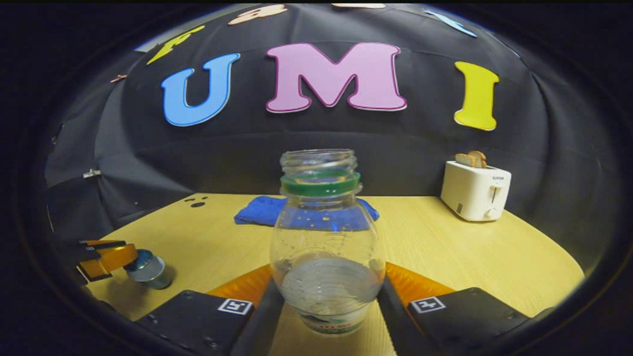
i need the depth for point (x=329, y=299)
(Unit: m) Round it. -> It's 0.08 meters away.
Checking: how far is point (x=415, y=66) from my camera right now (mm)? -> 411 millimeters.
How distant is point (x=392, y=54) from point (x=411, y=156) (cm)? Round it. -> I'd say 36 centimeters.
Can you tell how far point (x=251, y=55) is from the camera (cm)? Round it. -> Its depth is about 45 centimeters.
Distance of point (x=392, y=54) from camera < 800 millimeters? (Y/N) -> Y
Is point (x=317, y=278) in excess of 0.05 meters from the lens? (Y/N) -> Y
